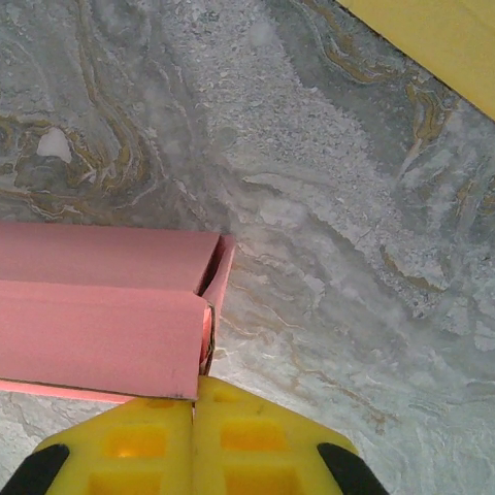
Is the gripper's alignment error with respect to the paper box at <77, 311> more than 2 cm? Yes.
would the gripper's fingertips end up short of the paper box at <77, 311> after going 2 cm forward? No.
